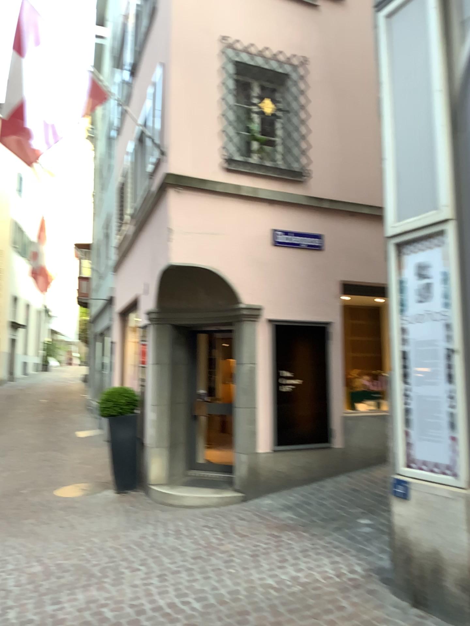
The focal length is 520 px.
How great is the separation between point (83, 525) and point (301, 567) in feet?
7.29

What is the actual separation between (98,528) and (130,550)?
71 centimetres

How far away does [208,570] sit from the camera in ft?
12.5

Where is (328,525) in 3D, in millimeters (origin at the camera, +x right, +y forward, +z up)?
(861, 4746, -2013)

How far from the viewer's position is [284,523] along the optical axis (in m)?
4.85

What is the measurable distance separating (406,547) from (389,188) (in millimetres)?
2342

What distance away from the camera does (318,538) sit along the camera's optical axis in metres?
4.41

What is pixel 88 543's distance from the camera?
174 inches

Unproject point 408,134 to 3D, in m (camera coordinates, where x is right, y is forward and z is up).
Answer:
(1.18, 3.49, 1.16)

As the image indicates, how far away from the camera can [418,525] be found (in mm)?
3184

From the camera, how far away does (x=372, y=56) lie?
4570 millimetres

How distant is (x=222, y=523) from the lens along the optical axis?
4.91 metres

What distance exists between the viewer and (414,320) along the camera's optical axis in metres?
3.39

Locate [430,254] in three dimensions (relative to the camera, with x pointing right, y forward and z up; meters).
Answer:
(1.27, 3.33, 0.33)

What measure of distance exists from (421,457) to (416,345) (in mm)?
717

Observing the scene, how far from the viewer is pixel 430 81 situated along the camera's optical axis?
132 inches
